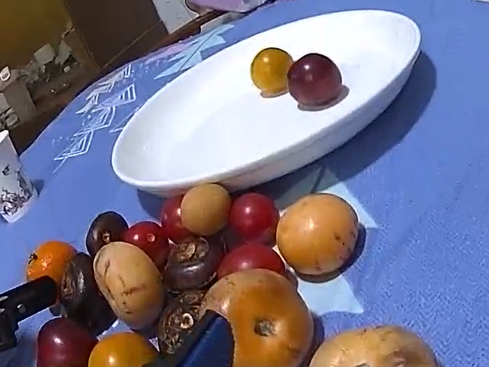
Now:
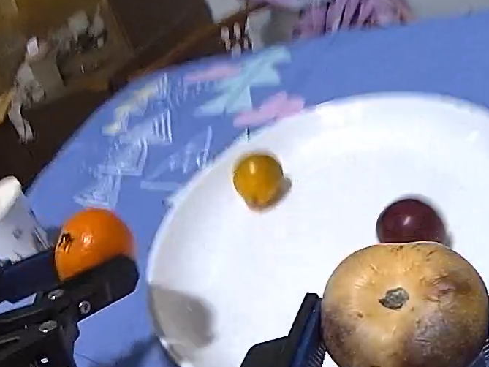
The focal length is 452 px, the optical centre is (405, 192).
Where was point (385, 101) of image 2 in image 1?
[302, 22]
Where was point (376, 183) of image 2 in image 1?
hidden
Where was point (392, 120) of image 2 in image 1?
[307, 34]
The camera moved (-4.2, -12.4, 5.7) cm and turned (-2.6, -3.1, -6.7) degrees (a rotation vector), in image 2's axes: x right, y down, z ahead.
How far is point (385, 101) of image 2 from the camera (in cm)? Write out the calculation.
In image 1: (302, 22)
Lens distortion: too large to triangulate
Depth ≈ 35.4 cm
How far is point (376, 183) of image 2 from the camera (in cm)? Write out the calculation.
In image 1: hidden, so can't triangulate
Depth ≈ 32.3 cm
